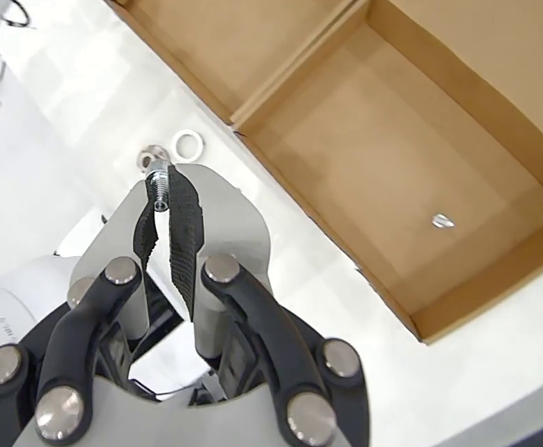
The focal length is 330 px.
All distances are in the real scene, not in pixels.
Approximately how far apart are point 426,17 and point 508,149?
0.171 metres

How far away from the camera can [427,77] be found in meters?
0.416

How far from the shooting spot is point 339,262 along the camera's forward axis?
18.29 inches

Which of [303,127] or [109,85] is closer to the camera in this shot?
[303,127]

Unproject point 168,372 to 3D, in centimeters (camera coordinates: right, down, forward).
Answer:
(-29.5, 42.7, 93.5)

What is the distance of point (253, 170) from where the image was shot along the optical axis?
0.470 metres

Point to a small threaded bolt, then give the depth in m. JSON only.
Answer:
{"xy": [158, 182], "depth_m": 0.118}

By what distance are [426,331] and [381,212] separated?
13.8 cm

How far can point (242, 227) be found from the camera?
0.100 meters

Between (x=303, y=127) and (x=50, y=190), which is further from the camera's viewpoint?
(x=50, y=190)

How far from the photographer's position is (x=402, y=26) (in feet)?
1.223

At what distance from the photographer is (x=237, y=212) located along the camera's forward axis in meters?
0.103

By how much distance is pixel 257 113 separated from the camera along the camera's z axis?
406 mm

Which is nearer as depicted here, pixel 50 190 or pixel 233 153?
pixel 233 153

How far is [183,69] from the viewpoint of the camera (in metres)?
0.437

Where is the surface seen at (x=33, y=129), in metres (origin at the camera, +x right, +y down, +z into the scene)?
(-1.064, -0.410, 1.259)

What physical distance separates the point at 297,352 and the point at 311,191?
0.393 metres

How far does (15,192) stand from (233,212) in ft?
5.726
